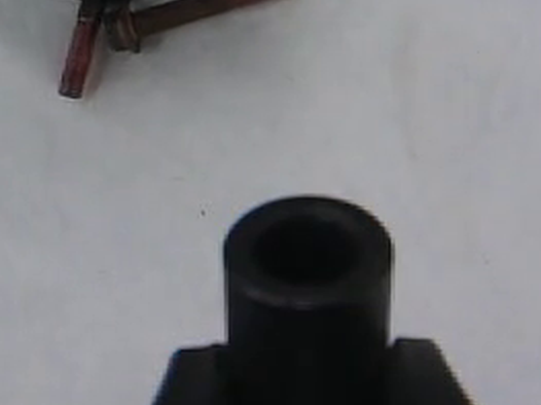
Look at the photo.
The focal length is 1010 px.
Input: I want to know how far the surface at [457, 214] is from the camera. (Unit: centimeters) Just the number.
Output: 35.3
Input: Quick one: depth of the surface at [7, 397]? (Unit: centimeters) Just the number.
Output: 38.0
Input: Which of the surface at [231, 264] and the surface at [482, 17] is the camera farther from?
Output: surface at [482, 17]
Input: Estimate how far from the lens the surface at [251, 138] is. (Unit: centimeters) Just the number.
Output: 37.2
Input: How far does the camera sit from the surface at [241, 167]? (Unit: centimeters) Just the number.
Output: 37.2
